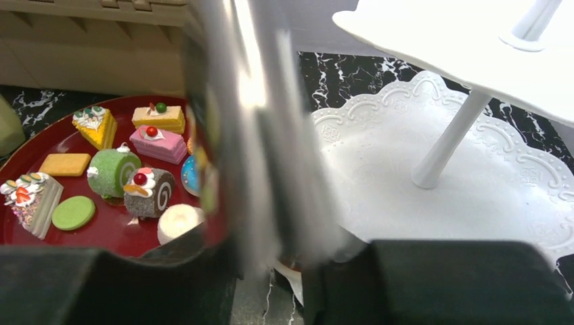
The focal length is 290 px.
From the image, the width of the cake slice seen at 94,122 is estimated at 5.9 cm.
The distance from the tan plastic case seen at 86,45 to the cake slice seen at 94,122 is 10.7 cm.
